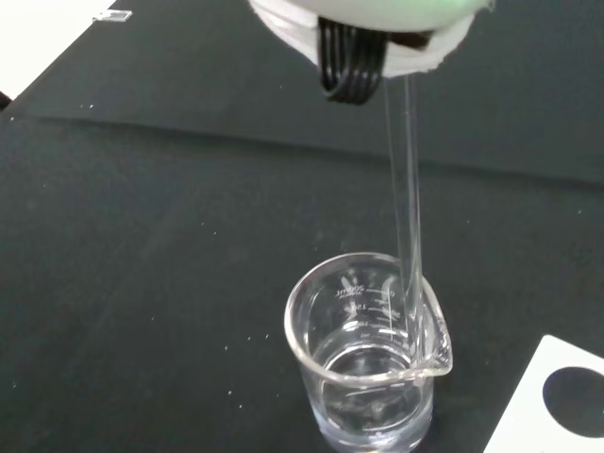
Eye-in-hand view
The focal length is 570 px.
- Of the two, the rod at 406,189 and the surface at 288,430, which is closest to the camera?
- The surface at 288,430, it seems.
